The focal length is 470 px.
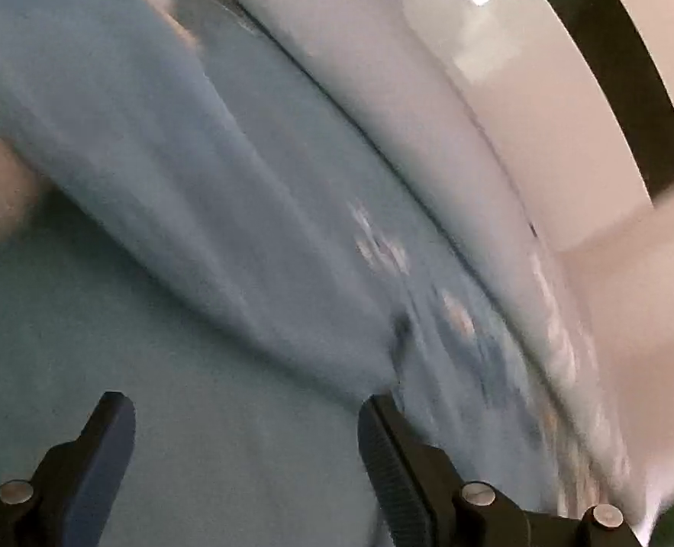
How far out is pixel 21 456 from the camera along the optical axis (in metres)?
0.109

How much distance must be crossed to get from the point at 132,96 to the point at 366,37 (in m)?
0.462

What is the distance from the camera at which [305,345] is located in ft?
0.724

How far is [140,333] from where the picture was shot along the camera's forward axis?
16.8cm

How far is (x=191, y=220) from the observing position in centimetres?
16.2

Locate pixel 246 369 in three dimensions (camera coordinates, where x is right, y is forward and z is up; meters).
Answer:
(-0.040, 0.206, -0.044)

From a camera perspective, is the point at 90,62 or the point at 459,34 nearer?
the point at 90,62

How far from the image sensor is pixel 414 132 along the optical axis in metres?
0.514

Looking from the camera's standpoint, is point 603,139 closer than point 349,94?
No

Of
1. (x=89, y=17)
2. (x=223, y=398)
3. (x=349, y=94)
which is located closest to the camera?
(x=89, y=17)

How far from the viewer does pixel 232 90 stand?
322 millimetres

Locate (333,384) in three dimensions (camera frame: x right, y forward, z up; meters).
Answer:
(-0.001, 0.250, -0.060)

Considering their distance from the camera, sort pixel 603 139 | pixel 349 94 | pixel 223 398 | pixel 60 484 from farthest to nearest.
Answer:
pixel 603 139, pixel 349 94, pixel 223 398, pixel 60 484

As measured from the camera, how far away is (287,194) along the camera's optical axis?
21.3cm

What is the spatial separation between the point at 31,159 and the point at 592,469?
1.032 meters

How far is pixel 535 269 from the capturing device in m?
0.707

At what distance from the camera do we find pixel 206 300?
0.174 meters

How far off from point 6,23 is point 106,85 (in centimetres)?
3.9

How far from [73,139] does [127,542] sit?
0.419ft

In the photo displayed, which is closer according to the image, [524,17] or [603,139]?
[524,17]

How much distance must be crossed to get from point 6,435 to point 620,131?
6.826ft

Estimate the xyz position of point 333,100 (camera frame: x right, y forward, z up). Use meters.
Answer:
(0.002, 0.479, 0.184)

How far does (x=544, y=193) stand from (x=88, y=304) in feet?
6.473
